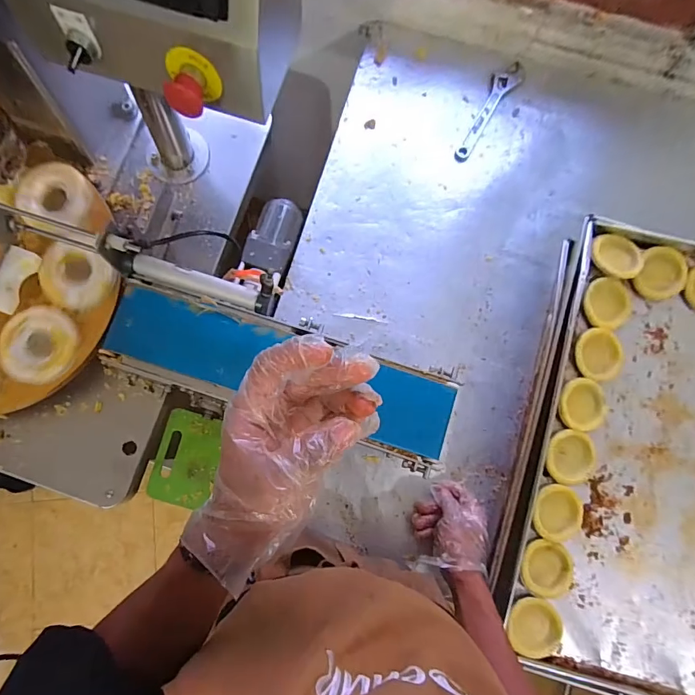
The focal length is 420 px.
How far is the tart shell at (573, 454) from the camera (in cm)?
57.1
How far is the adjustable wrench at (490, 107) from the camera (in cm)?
68.5
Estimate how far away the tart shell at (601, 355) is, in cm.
58.3
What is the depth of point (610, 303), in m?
0.577
